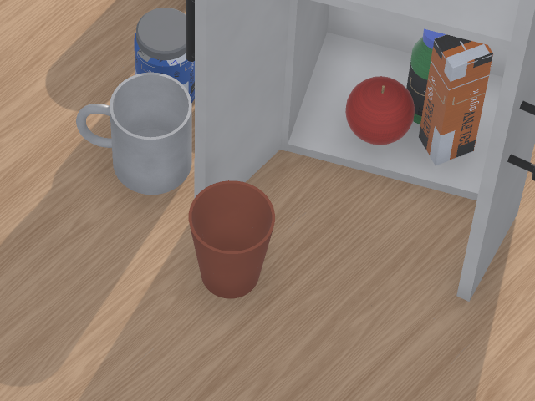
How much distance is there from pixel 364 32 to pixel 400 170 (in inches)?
6.64

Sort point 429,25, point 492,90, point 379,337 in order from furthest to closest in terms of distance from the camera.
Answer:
point 492,90 → point 379,337 → point 429,25

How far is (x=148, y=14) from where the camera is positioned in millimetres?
2157

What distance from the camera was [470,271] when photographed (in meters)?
2.069

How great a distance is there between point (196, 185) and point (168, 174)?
49 mm

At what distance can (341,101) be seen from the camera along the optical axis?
222.8 centimetres

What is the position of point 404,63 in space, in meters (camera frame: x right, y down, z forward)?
(0.146, -0.146, 2.257)

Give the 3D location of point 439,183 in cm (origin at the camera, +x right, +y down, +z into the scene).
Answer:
(17.7, -1.8, 217.7)

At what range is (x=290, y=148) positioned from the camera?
7.227 feet

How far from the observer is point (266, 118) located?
6.965ft

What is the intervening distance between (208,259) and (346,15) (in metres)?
0.352

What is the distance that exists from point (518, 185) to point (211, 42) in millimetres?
372

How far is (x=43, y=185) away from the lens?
2.177 m

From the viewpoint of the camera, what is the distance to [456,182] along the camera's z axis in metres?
2.178

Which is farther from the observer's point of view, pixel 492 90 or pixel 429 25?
pixel 492 90

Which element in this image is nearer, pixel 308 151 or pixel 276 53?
pixel 276 53

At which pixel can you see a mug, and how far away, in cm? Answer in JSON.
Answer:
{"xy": [146, 117], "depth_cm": 219.4}

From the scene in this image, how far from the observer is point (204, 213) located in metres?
2.074
